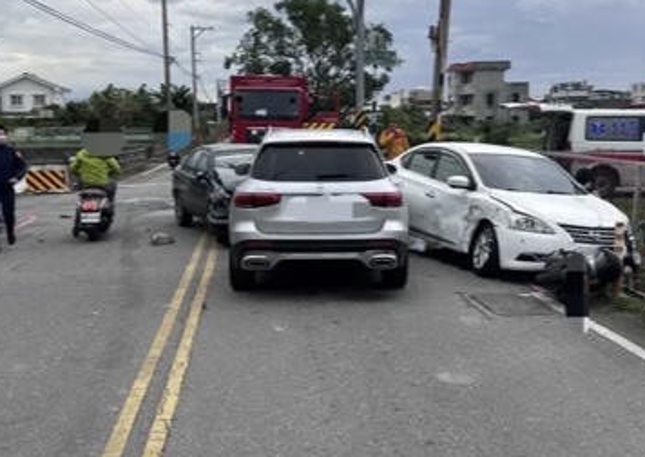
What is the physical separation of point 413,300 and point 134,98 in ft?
222

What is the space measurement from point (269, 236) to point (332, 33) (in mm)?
64657

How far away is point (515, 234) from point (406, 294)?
149 centimetres

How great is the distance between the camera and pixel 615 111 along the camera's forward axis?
20.9 meters

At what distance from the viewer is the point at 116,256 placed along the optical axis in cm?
1387

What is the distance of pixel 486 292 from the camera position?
10419 millimetres

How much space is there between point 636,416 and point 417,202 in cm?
739

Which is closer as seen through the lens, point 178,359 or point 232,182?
point 178,359

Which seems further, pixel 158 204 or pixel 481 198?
pixel 158 204

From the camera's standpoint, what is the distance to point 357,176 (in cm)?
1026

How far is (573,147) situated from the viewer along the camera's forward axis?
20.8 meters

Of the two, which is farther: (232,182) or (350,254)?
(232,182)

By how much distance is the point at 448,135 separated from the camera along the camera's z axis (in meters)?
33.6

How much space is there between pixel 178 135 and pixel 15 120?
3096 cm

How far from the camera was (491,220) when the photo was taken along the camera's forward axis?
11.1 m

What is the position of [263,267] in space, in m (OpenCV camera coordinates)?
(-0.60, 0.40, 10.00)

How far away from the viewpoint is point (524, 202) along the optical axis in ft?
36.1

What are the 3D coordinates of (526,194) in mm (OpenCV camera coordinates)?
(2393, -394, 11299)

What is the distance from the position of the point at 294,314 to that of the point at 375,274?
178 cm

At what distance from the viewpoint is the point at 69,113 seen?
70.9 m

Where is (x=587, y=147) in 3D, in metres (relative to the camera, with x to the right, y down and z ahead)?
(5.74, -1.74, 20.73)

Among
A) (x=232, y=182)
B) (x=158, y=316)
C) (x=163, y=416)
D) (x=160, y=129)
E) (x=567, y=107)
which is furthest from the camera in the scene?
(x=160, y=129)

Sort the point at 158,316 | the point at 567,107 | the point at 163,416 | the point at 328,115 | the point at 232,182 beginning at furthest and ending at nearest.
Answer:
the point at 328,115
the point at 567,107
the point at 232,182
the point at 158,316
the point at 163,416
